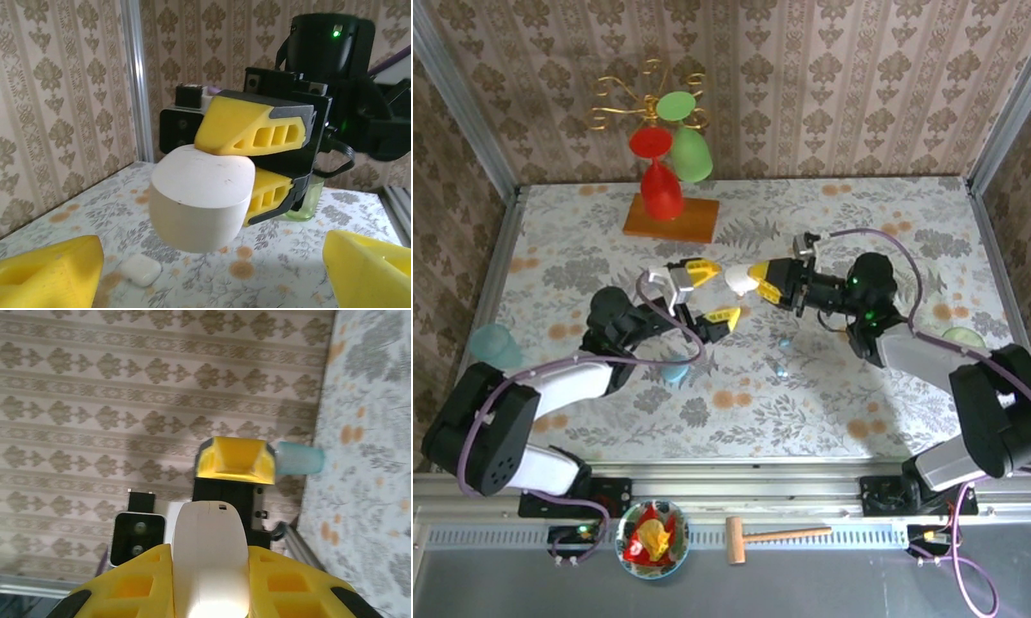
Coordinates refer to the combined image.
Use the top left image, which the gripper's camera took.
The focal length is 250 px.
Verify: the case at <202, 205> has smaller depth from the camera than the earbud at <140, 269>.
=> yes
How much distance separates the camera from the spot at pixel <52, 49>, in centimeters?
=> It's roughly 55 centimeters from the lens.
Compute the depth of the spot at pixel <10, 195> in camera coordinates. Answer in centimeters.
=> Close to 50 centimeters.
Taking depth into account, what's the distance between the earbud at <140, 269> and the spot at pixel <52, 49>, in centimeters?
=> Close to 51 centimeters.
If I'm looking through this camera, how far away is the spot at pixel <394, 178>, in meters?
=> About 0.63 meters from the camera.
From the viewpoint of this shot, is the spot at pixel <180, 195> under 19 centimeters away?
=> yes
